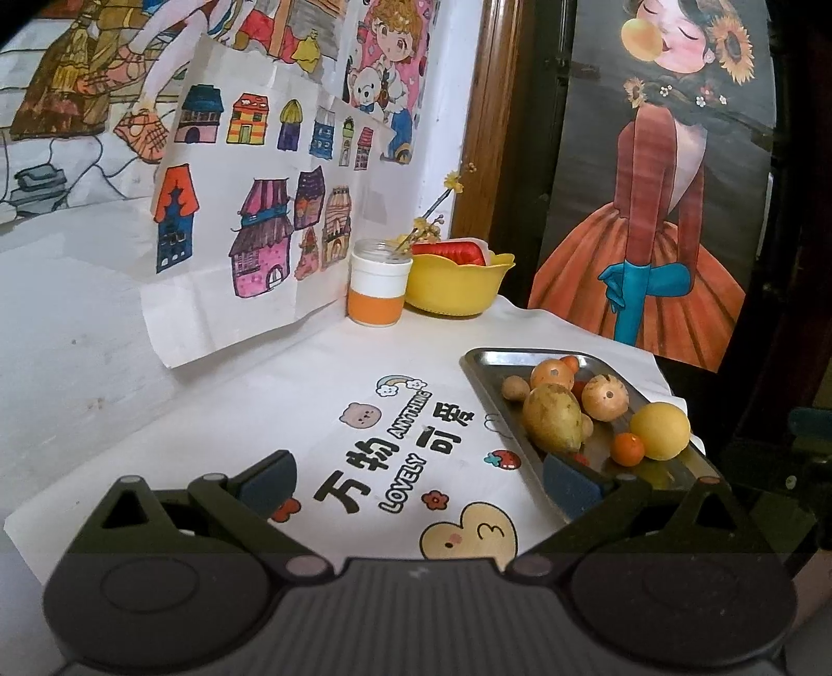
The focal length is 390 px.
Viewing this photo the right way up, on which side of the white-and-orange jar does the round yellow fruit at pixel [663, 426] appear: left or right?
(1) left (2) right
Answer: 2
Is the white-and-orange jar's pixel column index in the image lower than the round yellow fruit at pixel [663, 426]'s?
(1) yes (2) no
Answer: 1
